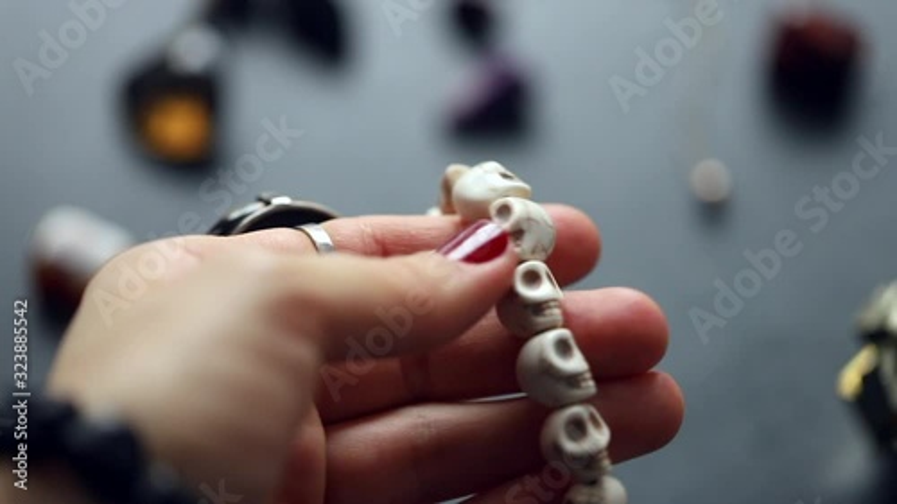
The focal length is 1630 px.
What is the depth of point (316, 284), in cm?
25.8
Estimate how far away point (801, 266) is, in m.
0.363
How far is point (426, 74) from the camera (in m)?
0.405
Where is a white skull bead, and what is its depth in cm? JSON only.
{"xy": [555, 370], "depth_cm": 28.8}
